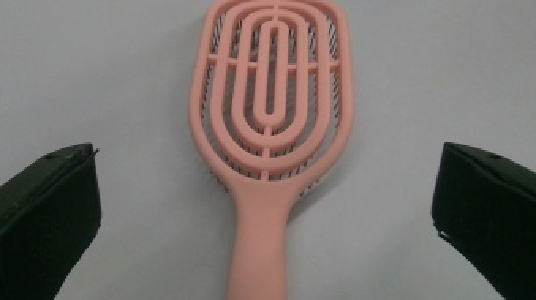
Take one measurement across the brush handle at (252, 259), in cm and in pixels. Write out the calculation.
Real size ≈ 2.0 cm
Opposite edges: (233, 259), (285, 260)
Size in the image = √((285 − 233)² + (260 − 259)²) = 52 px
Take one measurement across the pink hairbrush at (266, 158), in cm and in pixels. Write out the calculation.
Real size ≈ 5.6 cm
Opposite edges: (204, 158), (337, 158)
Size in the image = 337 − 204 = 133 px
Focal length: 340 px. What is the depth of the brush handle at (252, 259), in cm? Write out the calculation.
Depth = focal length × real size / size in the image = 340 × 2.0 / 52 = 13.1 cm
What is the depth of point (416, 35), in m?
0.219
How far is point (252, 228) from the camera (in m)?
0.137
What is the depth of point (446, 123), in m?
0.190
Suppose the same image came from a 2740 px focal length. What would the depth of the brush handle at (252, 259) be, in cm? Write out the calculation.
Depth = focal length × real size / size in the image = 2740 × 2.0 / 52 = 105.4 cm
